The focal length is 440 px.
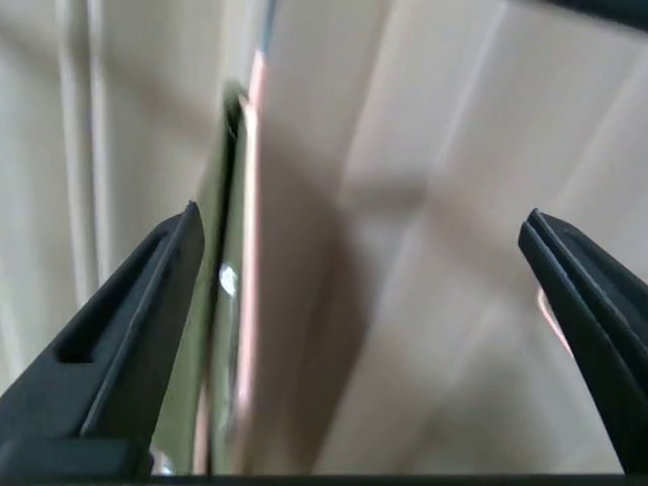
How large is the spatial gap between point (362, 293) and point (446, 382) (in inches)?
6.24

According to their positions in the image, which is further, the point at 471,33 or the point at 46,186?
the point at 46,186

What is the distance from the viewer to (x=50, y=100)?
47.6 cm

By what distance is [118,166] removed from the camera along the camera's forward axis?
53.2 centimetres

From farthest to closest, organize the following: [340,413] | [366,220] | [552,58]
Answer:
[340,413], [366,220], [552,58]

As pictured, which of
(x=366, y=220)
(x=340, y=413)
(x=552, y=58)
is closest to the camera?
(x=552, y=58)

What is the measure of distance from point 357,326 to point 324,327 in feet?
0.145

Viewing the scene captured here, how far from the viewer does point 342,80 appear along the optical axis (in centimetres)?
38.7

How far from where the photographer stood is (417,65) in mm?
362

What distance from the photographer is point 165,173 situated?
0.500m

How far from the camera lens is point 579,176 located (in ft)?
1.188

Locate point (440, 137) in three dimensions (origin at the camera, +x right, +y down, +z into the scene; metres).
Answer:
(0.104, -0.094, 0.387)

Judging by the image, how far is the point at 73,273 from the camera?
62.2cm

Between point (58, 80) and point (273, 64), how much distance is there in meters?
0.248

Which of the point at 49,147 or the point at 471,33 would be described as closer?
the point at 471,33

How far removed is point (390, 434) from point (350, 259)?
295 mm

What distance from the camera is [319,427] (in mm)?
664

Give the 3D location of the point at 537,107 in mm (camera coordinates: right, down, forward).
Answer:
(174, -110, 349)

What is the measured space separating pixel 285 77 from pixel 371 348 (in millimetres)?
335

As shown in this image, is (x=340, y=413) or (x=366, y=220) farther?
(x=340, y=413)

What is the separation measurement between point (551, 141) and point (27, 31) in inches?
19.66

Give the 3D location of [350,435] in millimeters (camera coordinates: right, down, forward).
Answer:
(40, 288, 652)

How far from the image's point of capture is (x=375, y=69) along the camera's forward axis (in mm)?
373
